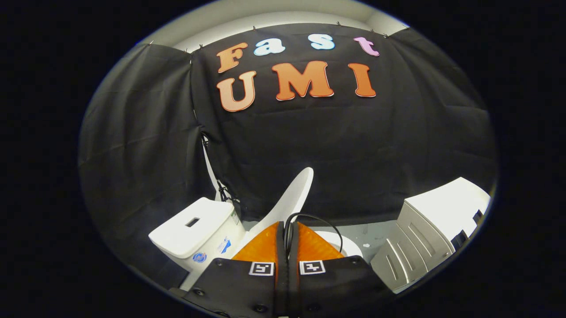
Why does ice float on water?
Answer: Ice floats because water expands as it freezes, making ice less dense than liquid water.
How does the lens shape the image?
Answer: It gives a round, fisheye-like view with black corners around it.
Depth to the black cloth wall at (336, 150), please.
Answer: About 0.994 metres
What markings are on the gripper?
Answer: It has square black-and-white tags that look like fiducial markers.
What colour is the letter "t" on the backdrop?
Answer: The letter "t" is pink or light purple.
